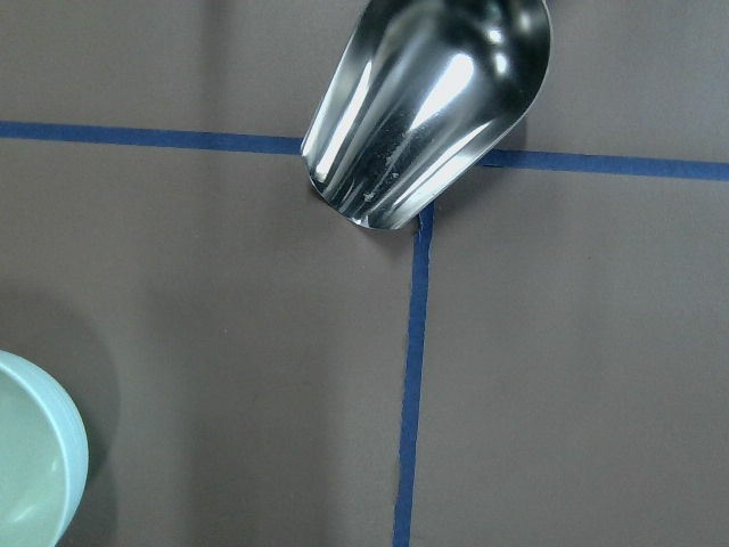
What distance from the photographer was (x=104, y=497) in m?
0.322

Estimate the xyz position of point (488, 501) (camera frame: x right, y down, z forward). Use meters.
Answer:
(0.072, 0.136, 0.311)

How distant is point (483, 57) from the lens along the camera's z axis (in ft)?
0.896

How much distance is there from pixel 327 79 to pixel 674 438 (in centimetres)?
28.9

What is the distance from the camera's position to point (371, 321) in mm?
310

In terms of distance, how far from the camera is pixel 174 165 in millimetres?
311

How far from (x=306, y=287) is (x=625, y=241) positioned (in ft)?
0.608

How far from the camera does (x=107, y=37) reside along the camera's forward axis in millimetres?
310

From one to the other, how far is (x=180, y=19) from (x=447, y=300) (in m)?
0.226

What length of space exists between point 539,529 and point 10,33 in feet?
1.414

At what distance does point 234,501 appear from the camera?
0.318m

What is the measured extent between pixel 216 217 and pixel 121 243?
2.37 inches

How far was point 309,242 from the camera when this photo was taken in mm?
310

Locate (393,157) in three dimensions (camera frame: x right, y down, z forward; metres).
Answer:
(0.015, -0.062, 0.286)

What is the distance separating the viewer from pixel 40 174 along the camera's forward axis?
315mm

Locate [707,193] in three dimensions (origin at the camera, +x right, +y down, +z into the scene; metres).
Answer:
(0.194, -0.045, 0.297)

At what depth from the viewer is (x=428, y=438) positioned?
311 millimetres

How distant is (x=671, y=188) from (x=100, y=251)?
334mm
